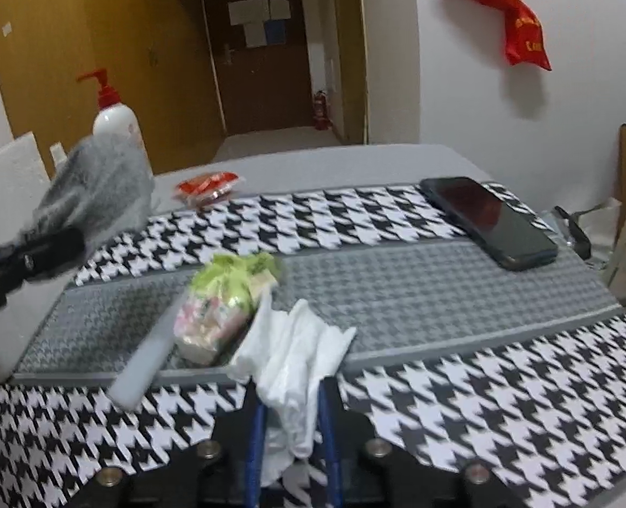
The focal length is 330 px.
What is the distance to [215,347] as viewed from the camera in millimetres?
178

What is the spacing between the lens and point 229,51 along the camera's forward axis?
309.5cm

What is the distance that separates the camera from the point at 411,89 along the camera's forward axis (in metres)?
1.206

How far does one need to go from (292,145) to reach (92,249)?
312.5 centimetres

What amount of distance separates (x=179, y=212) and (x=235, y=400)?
26.5cm

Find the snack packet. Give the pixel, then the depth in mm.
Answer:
(217, 305), 186 mm

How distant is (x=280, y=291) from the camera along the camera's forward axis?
23.9 centimetres

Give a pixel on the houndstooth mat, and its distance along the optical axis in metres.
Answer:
(506, 407), 0.147 metres

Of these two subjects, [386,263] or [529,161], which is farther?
[529,161]

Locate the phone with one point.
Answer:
[487,219]

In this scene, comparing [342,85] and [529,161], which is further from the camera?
[342,85]

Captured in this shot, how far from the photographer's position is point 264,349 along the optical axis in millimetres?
125

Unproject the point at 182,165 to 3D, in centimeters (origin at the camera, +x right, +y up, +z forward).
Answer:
(-87.9, 63.2, 209.4)

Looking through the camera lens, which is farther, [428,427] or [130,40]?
[130,40]

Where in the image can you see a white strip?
(148, 357)

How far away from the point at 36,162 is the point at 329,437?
1.091 ft

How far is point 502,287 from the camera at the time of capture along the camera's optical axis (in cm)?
22.7

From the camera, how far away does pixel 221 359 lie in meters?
0.190

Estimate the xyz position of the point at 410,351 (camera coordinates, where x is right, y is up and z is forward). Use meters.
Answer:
(0.060, -0.057, 0.187)

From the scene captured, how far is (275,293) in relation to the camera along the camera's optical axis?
23.8cm

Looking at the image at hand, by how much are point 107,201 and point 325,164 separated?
33.5 centimetres

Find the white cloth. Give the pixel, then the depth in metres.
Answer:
[296, 360], 0.121 metres
